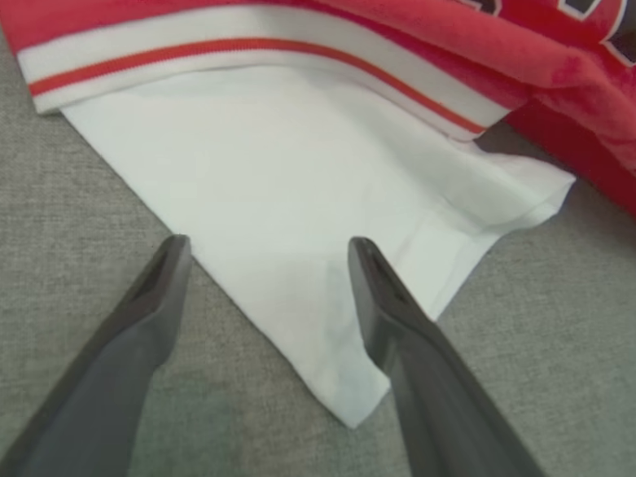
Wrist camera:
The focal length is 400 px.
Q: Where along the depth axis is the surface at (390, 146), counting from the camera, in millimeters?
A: 142 mm
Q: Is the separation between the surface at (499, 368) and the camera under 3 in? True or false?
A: false
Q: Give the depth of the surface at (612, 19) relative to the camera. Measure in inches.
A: 6.2 in
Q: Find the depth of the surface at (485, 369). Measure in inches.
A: 5.2 in
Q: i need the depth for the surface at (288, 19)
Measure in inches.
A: 4.8 in
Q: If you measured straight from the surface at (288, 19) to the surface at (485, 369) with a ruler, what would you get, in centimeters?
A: 12.5 cm
